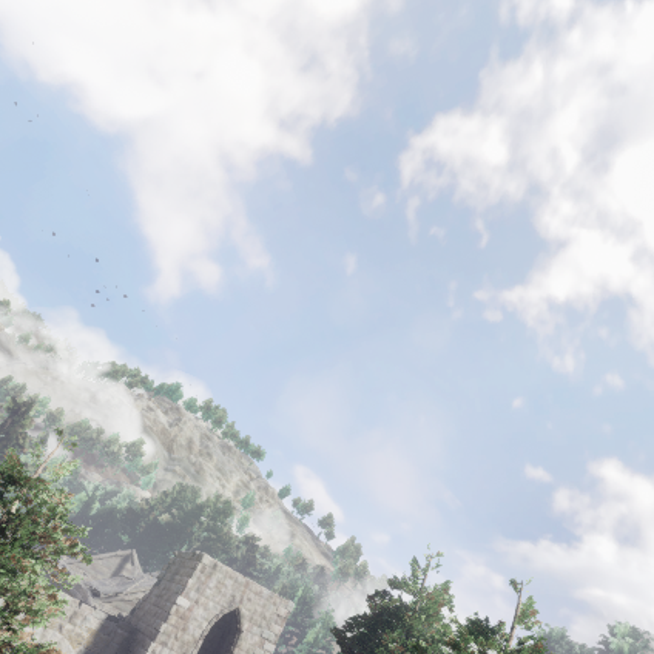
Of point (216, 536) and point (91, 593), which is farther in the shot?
point (216, 536)

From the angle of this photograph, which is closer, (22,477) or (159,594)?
(22,477)

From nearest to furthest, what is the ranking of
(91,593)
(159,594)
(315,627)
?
(159,594)
(91,593)
(315,627)

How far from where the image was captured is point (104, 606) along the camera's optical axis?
101 ft

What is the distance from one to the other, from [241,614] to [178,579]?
145 inches

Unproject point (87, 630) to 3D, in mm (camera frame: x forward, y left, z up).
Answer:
(23093, 11071, -14437)

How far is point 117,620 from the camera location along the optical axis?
25.8m

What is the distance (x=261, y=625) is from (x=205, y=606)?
3265mm

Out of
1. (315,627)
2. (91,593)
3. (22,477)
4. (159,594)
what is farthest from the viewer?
(315,627)

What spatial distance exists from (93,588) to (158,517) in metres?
26.5

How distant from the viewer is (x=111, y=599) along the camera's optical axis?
31228 mm

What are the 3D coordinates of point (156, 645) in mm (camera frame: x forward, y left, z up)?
(22111, 7649, -14759)

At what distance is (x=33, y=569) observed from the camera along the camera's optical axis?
453 inches

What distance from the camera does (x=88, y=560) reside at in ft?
42.5

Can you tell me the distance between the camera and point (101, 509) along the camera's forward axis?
6288 cm

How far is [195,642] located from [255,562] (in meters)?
54.7

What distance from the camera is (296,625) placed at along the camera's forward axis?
6506 centimetres

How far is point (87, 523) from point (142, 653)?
4590 centimetres

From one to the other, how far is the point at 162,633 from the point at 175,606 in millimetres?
1149

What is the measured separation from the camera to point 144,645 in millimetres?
22540

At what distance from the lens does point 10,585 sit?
41.1 ft

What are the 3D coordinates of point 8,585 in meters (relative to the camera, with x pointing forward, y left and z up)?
(12.48, 7.75, -6.52)
